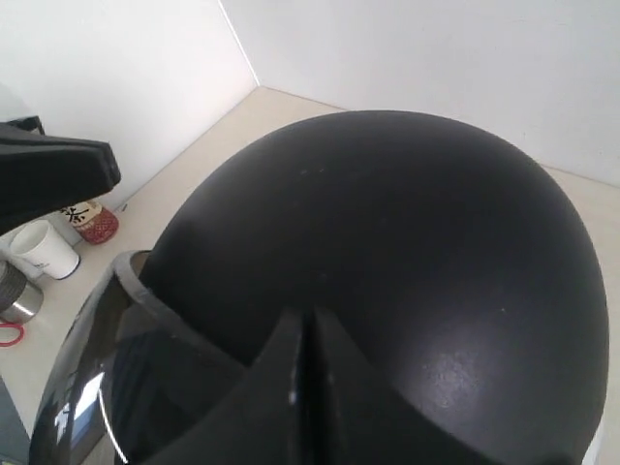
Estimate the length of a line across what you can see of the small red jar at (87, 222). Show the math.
Physical span ≈ 6.1 cm
Edges: (78, 231), (105, 208)
Apparent span = √((105 − 78)² + (231 − 208)²) = 35 px
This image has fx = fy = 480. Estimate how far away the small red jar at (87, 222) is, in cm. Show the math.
Depth = focal length × physical span ÷ apparent span = 480 × 6.1 ÷ 35 = 83.7 cm
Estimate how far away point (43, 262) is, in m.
0.823
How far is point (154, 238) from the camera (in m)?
0.853
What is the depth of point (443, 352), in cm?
13.4
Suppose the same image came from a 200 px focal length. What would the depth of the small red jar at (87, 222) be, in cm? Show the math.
Depth = focal length × physical span ÷ apparent span = 200 × 6.1 ÷ 35 = 34.9 cm
